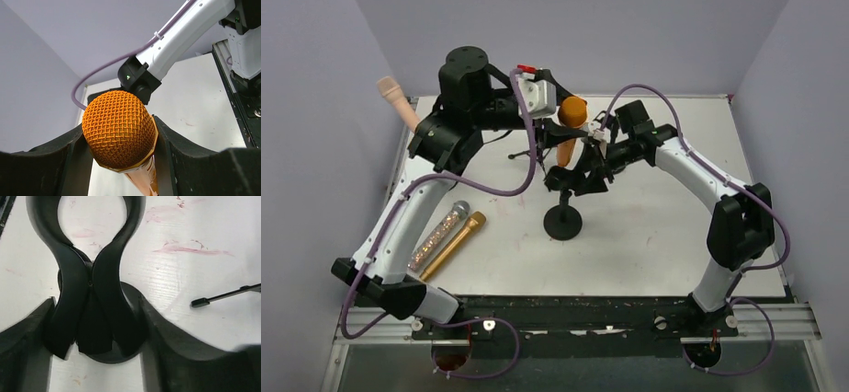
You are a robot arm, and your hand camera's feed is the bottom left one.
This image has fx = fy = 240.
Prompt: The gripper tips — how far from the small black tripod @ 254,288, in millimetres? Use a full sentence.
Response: The small black tripod @ 254,288 sits 221 millimetres from the gripper's fingertips.

